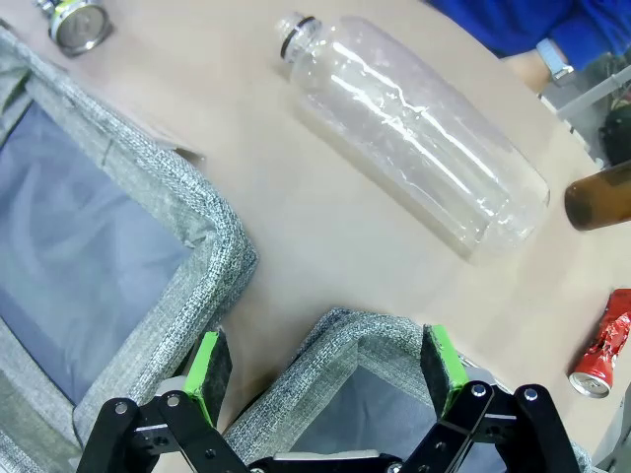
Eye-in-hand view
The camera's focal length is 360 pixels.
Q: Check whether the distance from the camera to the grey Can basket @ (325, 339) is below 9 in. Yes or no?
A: yes
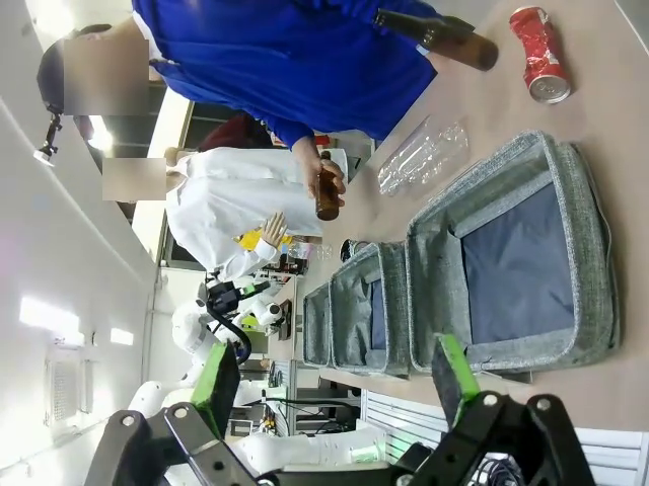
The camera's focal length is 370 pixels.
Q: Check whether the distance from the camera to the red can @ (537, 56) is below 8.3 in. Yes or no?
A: no
